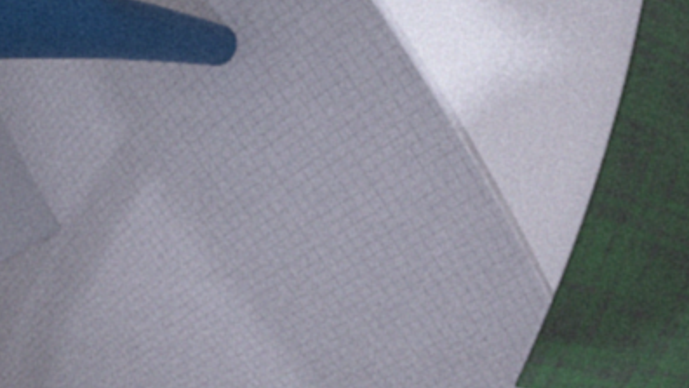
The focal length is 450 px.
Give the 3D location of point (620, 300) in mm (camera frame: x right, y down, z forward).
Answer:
(109, 41, 148)

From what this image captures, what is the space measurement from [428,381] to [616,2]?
3.388ft

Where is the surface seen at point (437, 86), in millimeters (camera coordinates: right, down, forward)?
(31, -36, 144)

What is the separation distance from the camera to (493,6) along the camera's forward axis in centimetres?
13.5

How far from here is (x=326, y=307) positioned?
39.07 inches

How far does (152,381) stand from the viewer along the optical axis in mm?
1127

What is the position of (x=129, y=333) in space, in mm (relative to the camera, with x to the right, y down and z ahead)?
(-602, 370, 1095)

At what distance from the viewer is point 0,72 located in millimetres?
972

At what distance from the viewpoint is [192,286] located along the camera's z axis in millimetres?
1028

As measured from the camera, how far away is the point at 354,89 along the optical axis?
874 mm

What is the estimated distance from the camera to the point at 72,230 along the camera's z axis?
104.5 centimetres

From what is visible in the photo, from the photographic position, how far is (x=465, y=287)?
939mm

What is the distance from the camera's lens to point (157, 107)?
0.94 m
